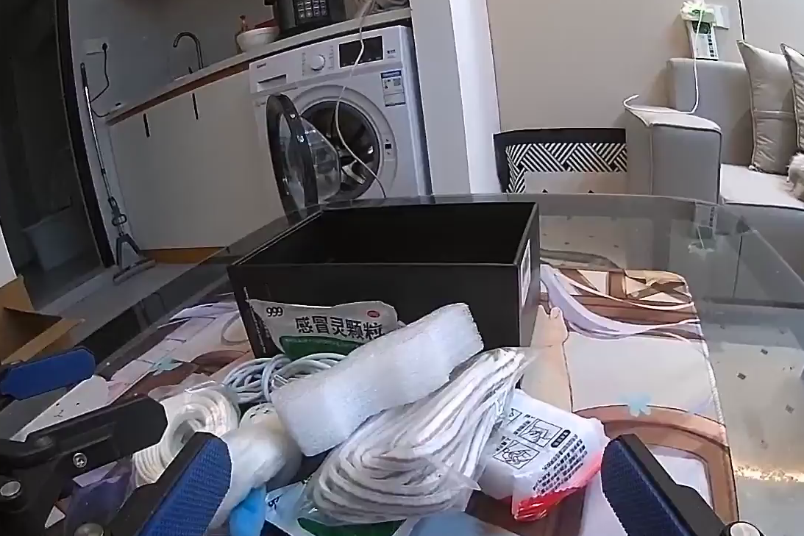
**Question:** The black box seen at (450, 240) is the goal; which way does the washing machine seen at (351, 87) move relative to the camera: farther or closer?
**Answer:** Closer

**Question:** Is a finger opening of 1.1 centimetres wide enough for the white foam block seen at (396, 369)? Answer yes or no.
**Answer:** No

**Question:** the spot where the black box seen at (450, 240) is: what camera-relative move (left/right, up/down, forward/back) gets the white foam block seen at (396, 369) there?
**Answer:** Right: 3.2 centimetres; up: 7.5 centimetres; forward: 15.8 centimetres

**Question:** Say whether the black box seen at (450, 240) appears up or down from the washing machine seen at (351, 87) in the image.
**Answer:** Down

